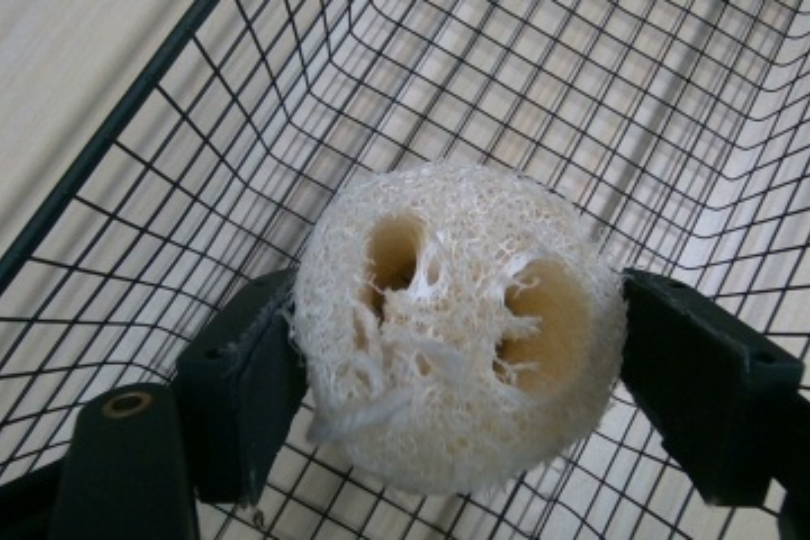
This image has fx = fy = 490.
How wide is the pale loofah sponge, so I know how far to open the claw in millimetres?
Something like 52 millimeters.
which is nearer, the pale loofah sponge or the basket
The pale loofah sponge is nearer the lens.
